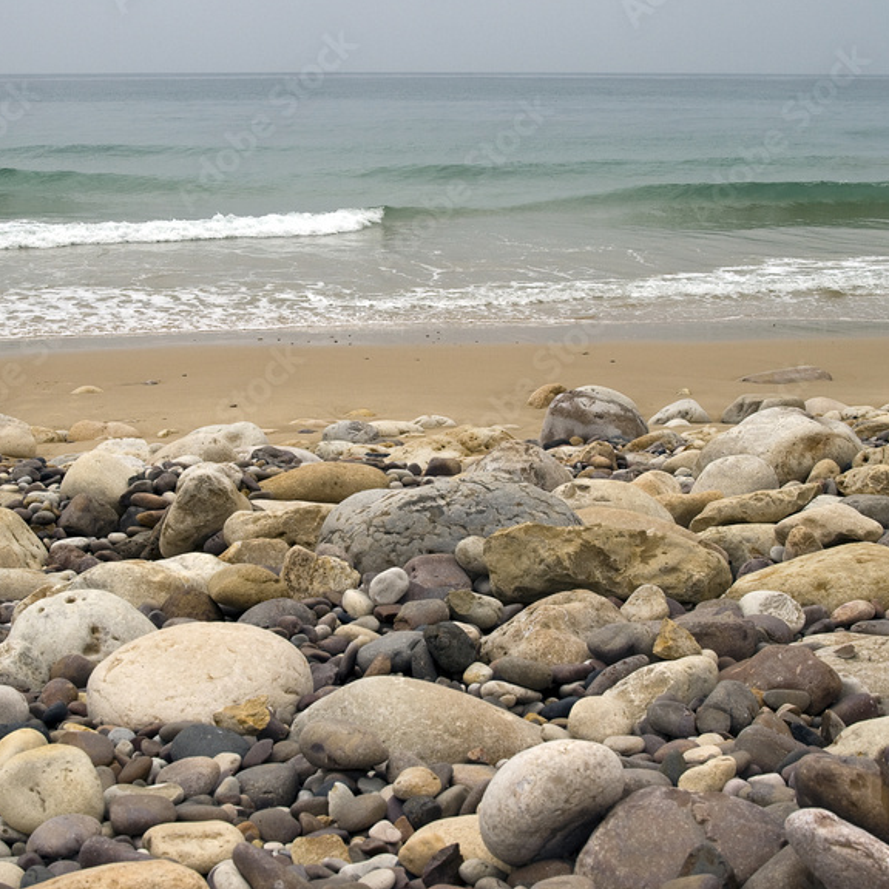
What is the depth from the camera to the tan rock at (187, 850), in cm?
275.8
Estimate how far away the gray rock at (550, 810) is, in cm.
258.0
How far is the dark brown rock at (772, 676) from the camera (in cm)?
336.1
